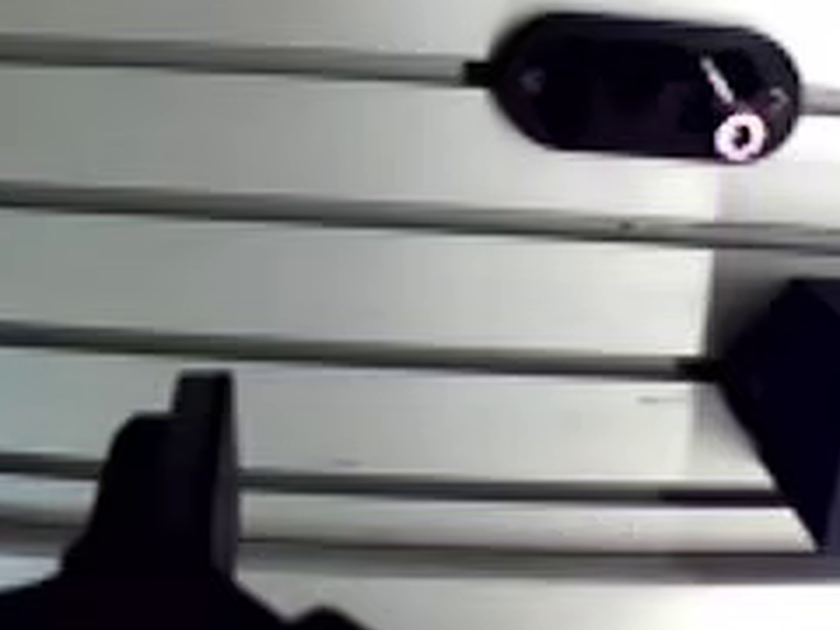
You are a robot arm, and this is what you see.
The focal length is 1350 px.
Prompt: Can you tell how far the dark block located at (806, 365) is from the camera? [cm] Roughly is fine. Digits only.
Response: 43

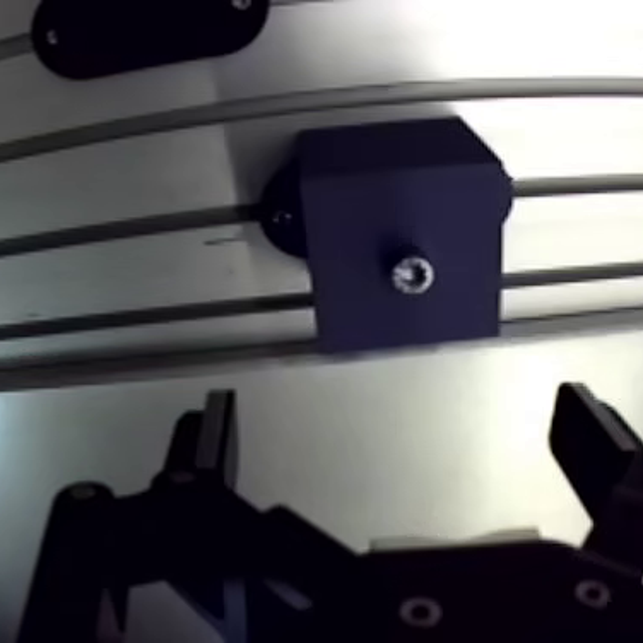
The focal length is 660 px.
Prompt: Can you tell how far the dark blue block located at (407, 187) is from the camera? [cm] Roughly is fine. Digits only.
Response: 23

